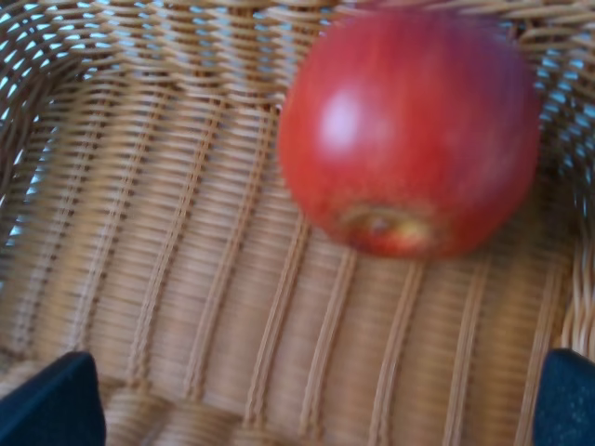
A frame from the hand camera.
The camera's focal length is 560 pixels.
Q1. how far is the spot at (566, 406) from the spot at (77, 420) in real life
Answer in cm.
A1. Roughly 9.2 cm in a straight line.

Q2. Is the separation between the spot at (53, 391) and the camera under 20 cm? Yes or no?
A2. yes

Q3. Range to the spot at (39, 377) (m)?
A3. About 0.107 m from the camera.

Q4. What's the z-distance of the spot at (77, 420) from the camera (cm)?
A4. Roughly 11.1 cm from the viewpoint.

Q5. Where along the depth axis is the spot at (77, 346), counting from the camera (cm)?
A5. Estimated at 22.7 cm.

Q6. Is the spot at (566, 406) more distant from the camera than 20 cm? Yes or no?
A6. no

